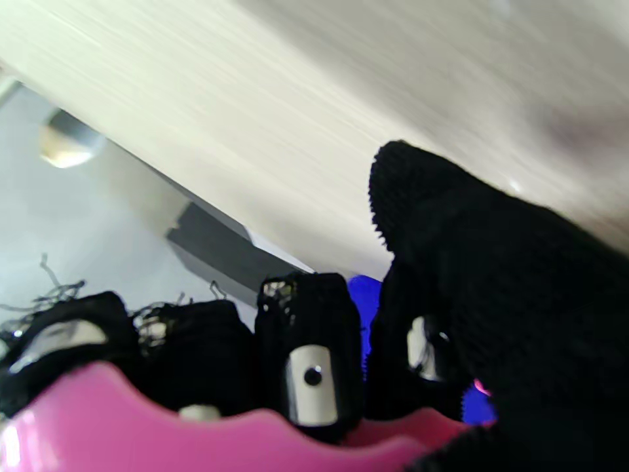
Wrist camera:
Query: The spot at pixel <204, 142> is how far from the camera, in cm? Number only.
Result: 24.0
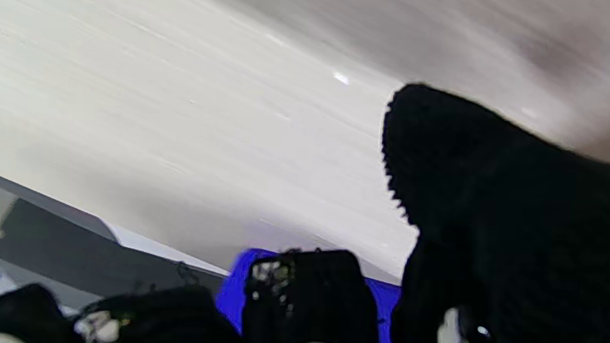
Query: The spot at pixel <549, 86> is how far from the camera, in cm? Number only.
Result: 10.8
